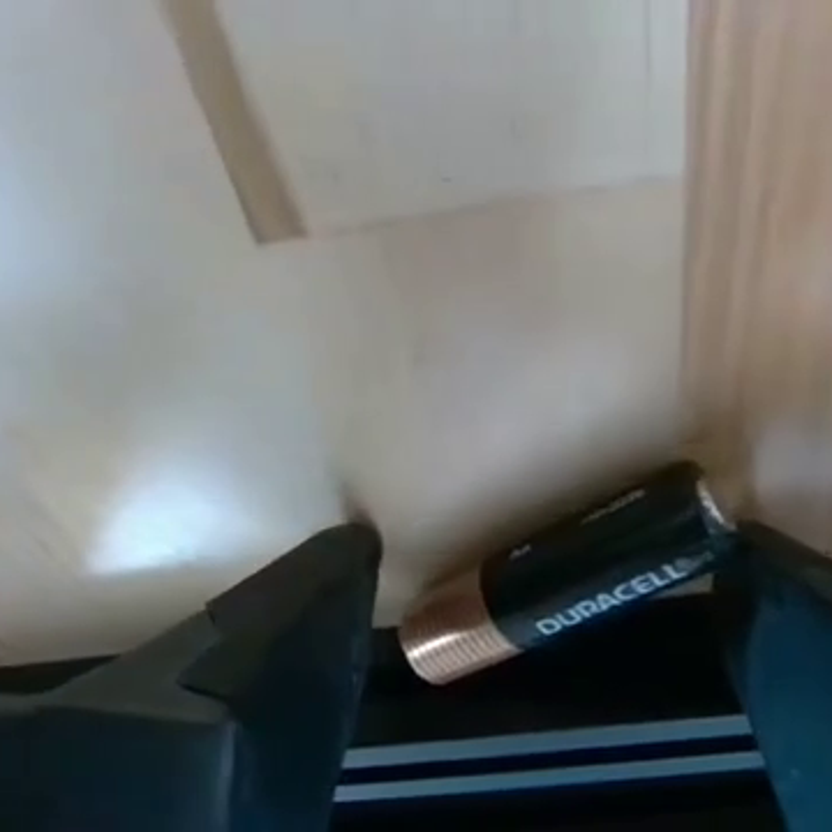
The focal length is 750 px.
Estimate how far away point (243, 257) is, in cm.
7.6
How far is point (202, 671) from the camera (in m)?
0.063
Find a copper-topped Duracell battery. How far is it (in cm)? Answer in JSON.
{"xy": [643, 541], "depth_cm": 9.5}
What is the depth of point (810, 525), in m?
0.103
